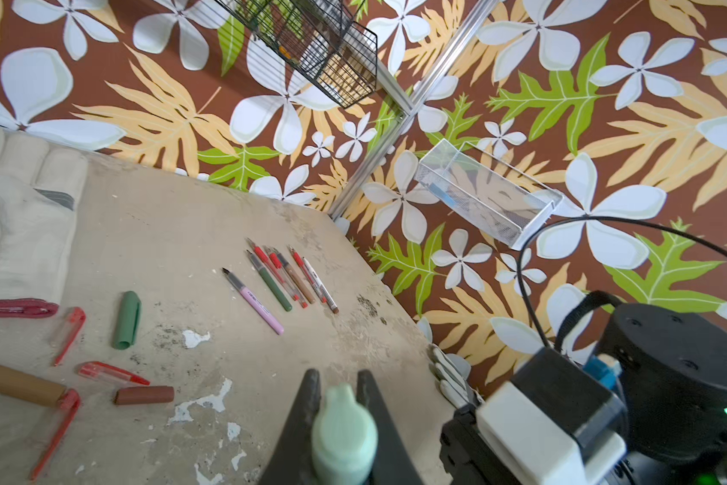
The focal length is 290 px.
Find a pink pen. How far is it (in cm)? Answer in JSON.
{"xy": [259, 307], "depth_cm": 40.2}
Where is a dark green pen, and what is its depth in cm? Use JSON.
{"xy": [272, 284], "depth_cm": 45.9}
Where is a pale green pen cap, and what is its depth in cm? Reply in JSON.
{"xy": [343, 434], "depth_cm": 5.6}
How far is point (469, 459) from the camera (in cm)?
16.9
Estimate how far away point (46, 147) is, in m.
0.363
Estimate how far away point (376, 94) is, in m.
0.764
